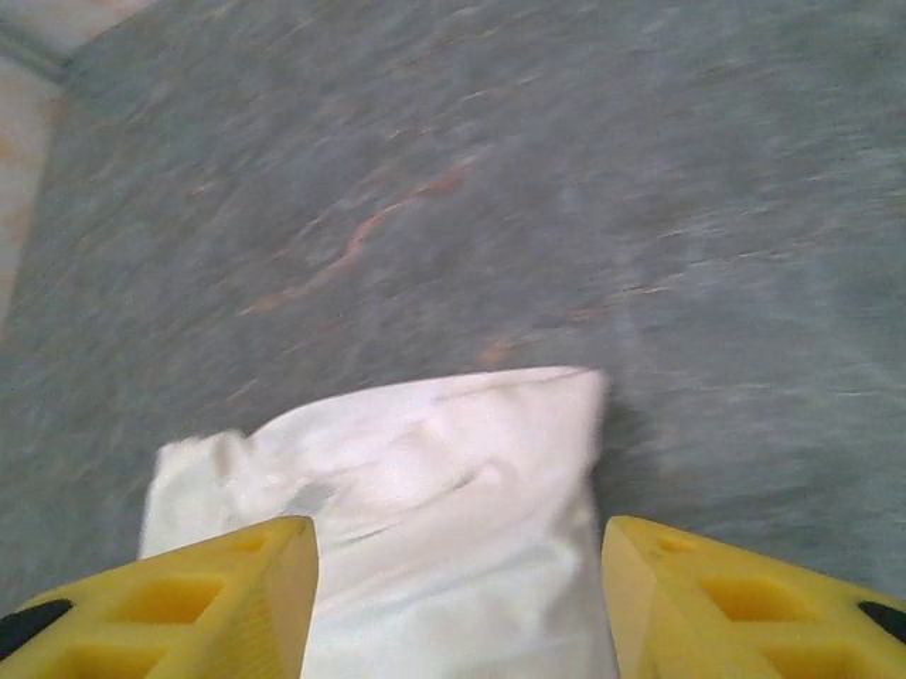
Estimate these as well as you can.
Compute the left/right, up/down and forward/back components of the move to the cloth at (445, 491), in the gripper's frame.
0.6cm left, then 7.3cm down, then 9.4cm forward
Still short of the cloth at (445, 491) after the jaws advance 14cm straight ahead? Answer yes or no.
no
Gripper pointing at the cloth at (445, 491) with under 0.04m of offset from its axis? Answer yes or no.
no
